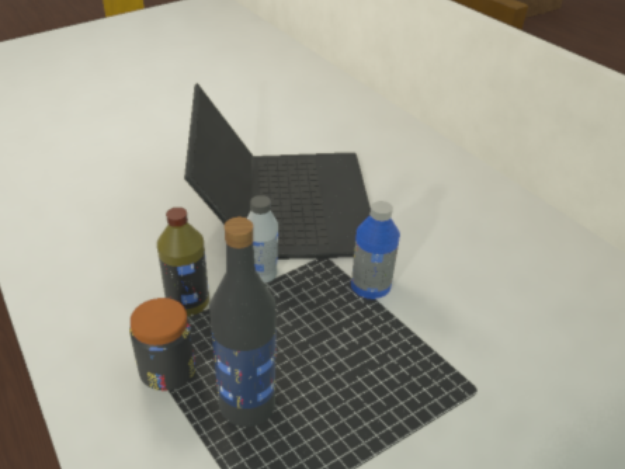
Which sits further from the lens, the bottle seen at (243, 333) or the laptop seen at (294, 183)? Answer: The laptop is further.
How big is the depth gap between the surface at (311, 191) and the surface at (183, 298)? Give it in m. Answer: The surface at (311, 191) is 0.27m farther back.
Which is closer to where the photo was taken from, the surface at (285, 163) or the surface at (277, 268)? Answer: It looks like the surface at (277, 268) is nearer.
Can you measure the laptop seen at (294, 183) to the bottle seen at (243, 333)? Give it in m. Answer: 0.57m or so.
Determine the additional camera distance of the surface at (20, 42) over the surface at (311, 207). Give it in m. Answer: 0.59m, approximately.
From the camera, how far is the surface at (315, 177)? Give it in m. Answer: I'd estimate 1.24m.
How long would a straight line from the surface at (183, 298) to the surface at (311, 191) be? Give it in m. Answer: Close to 0.37m.
